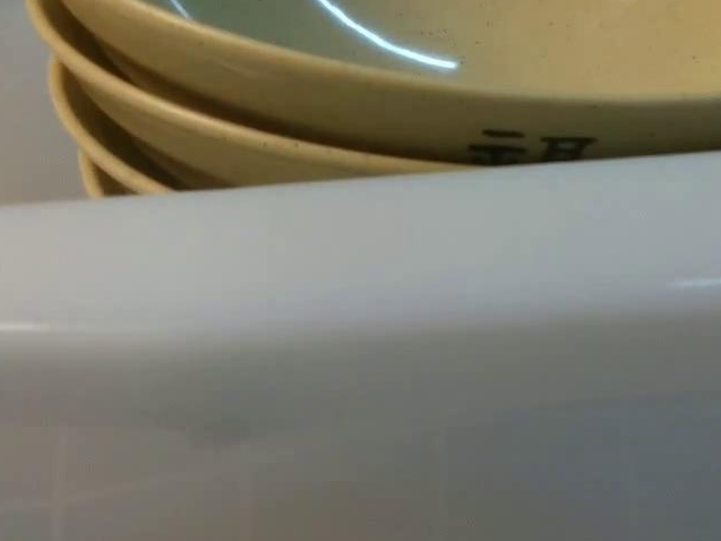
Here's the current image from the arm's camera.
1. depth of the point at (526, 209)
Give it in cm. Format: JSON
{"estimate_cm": 12.6}
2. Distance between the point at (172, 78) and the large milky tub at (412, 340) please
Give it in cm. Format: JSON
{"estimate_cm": 9.2}
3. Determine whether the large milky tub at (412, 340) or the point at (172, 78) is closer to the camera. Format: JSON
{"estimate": "large milky tub at (412, 340)"}
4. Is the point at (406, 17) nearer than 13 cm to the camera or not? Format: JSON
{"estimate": false}
